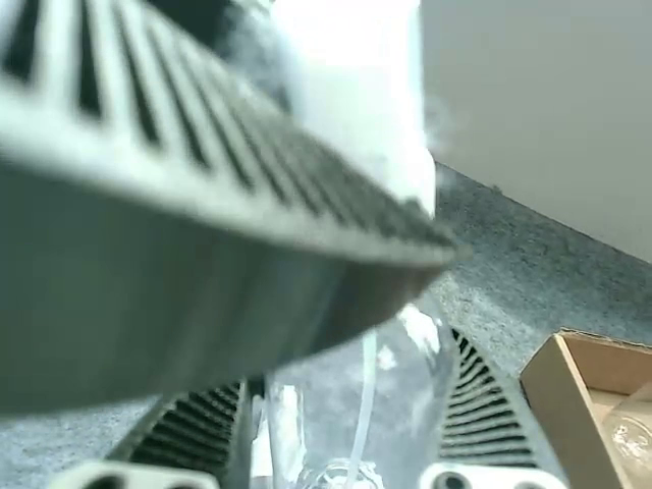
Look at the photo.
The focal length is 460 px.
How far is the surface at (550, 53) to the bottle seen at (392, 378)? Use a full sentence.
Answer: Measured point to point, the surface at (550, 53) and the bottle seen at (392, 378) are 372mm apart.
How far away does the surface at (558, 380) sit from the point where this was shot? Use a full sentence.
Answer: From the look of it, the surface at (558, 380) is 242mm from the camera.
I'd like to know which is nearer the camera: the surface at (531, 36) or the bottle seen at (392, 378). Use a full sentence.
Answer: In the comparison between the surface at (531, 36) and the bottle seen at (392, 378), the closer to the camera is the bottle seen at (392, 378).
Need depth of the surface at (547, 457) from the camera. Use a full sentence.
Answer: The z-distance from the camera to the surface at (547, 457) is 77mm.
Estimate the camera's range to the surface at (539, 230). Use a full sentence.
Answer: The surface at (539, 230) is at a depth of 415mm.
What is the distance between the camera and the surface at (500, 280)? Use a full sentence.
Answer: The scene depth at the surface at (500, 280) is 346mm.
Quick check: how far is the surface at (567, 287) from the surface at (531, 36)? Use a full sentence.
Answer: As the crow flies, the surface at (567, 287) to the surface at (531, 36) is 206mm.
Range to the surface at (567, 287)? Use a full sentence.
Answer: In camera coordinates, the surface at (567, 287) has a depth of 363mm.
